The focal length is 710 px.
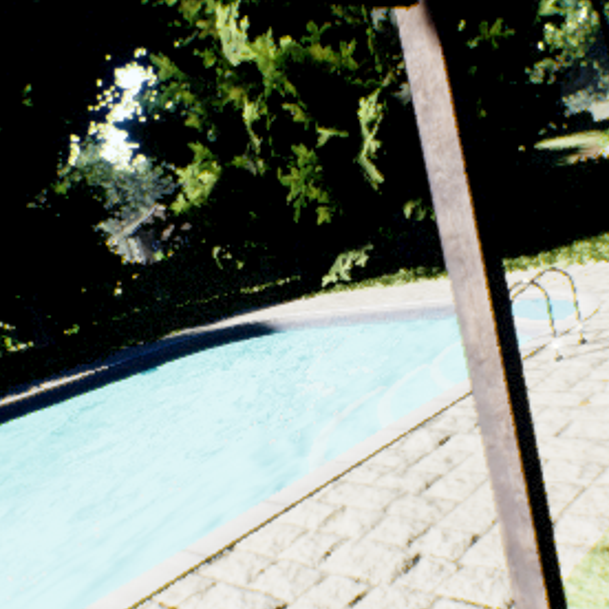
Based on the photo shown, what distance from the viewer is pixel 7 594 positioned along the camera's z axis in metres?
10.8

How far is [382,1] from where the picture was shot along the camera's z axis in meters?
2.52

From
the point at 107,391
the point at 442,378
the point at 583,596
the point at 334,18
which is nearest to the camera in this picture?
the point at 583,596

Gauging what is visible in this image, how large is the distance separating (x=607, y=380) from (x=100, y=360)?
13.0 meters

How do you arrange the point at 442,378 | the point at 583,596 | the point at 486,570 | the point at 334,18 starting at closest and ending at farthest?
the point at 583,596 < the point at 486,570 < the point at 442,378 < the point at 334,18

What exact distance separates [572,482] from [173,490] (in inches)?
381

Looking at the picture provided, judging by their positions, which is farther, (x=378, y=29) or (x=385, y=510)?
(x=378, y=29)

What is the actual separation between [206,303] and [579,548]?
22.4 m

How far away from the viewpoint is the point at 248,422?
53.0 feet

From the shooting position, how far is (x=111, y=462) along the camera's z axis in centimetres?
1543

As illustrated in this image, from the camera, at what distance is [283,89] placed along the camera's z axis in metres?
19.6

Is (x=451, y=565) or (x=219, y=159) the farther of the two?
(x=219, y=159)

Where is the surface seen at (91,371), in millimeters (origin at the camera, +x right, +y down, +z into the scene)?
(-4656, 1517, 15346)

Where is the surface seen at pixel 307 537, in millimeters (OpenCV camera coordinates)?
(23, 1687, 5001)

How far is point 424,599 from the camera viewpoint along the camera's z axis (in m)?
3.90

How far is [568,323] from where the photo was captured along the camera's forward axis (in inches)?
375

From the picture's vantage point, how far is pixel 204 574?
479cm

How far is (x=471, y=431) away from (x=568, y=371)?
1.76 meters

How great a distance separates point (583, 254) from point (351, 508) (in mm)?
12172

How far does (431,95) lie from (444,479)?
139 inches

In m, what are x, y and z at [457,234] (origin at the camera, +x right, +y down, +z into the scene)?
(0.60, -0.26, 2.79)

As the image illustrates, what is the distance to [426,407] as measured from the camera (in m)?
7.27
